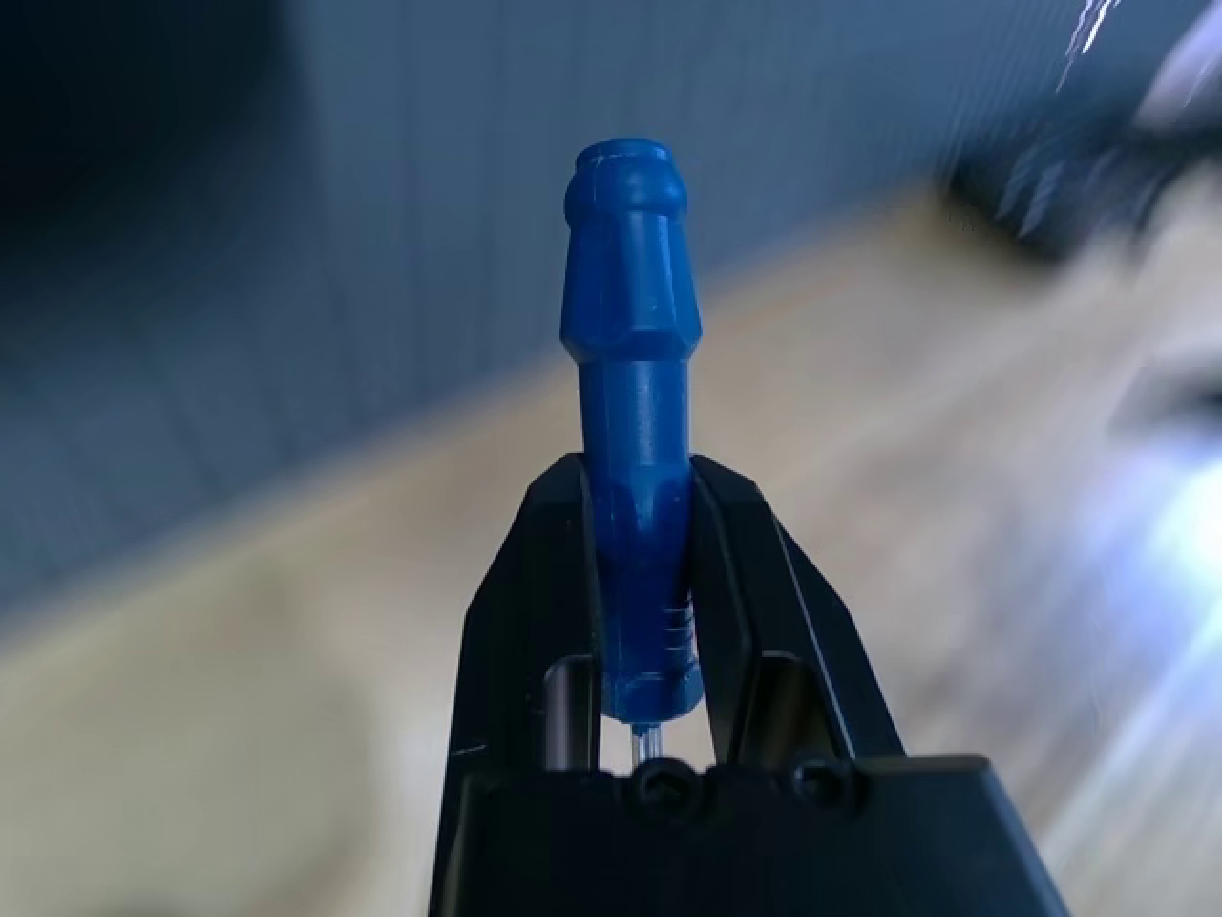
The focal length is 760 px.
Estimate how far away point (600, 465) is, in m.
0.115
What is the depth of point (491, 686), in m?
0.082
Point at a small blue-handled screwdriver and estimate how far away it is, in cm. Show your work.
Pixel: (631, 383)
Endpoints: (630, 140), (633, 726)
Apparent span = √((633 - 630)² + (726 - 140)²) = 586 px
Physical span ≈ 9.0 cm
Depth = focal length · physical span / apparent span = 760 · 9.0 / 586 = 11.7 cm
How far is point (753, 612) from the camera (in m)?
0.090
